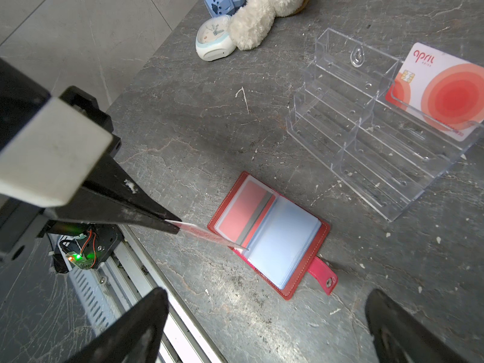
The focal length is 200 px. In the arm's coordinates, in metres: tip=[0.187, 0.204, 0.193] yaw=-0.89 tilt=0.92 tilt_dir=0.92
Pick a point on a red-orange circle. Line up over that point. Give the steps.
Red-orange circle: at (460, 93)
Where the gripper would land: (309, 284)
Offset right in the image: about 0.160 m
Offset up in the image: about 0.150 m
Image right, in the arm's axes = (cos(yaw), sin(yaw)) = (cos(-0.89), sin(-0.89)) = (0.629, -0.777)
Image up, in the arm's axes = (-sin(yaw), cos(yaw)) = (0.777, 0.629)
Move = offset right * image right + offset up * image up = 0.160 * (0.629, -0.777) + 0.150 * (0.777, 0.629) = (0.217, -0.030) m
Goal = tip + move = (0.187, 0.204) + (0.217, -0.030) = (0.404, 0.174) m
Length of the move = sqrt(0.217^2 + (-0.030)^2) = 0.219 m
Lined up already (within 0.02 m)? 0.219 >= 0.02, so no
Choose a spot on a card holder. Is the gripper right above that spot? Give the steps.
Card holder: at (257, 217)
Where the gripper would land: (309, 284)
Offset right in the image: about -0.067 m
Offset up in the image: about 0.084 m
Image right, in the arm's axes = (cos(yaw), sin(yaw)) = (cos(-0.89), sin(-0.89)) = (0.629, -0.777)
Image up, in the arm's axes = (-sin(yaw), cos(yaw)) = (0.777, 0.629)
Move = offset right * image right + offset up * image up = -0.067 * (0.629, -0.777) + 0.084 * (0.777, 0.629) = (0.023, 0.105) m
Goal = tip + move = (0.187, 0.204) + (0.023, 0.105) = (0.210, 0.309) m
Length of the move = sqrt(0.023^2 + 0.105^2) = 0.107 m
Lined up (within 0.02 m)? 0.107 >= 0.02, so no
